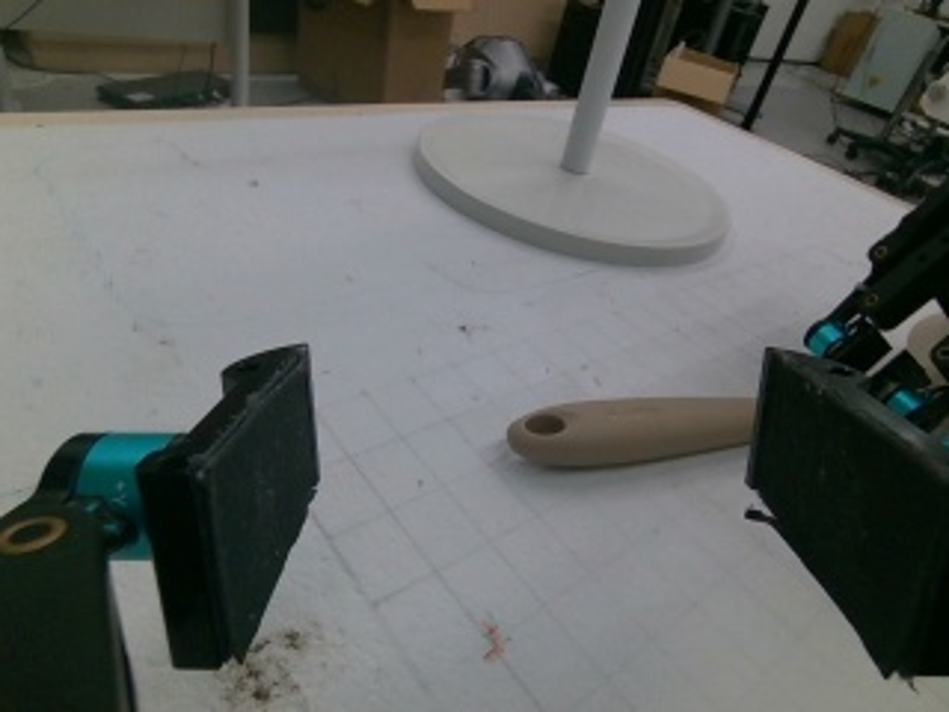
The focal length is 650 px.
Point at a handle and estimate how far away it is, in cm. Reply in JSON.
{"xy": [591, 434], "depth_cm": 21.3}
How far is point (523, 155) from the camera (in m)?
0.426
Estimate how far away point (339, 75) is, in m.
2.331
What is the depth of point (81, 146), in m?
0.339
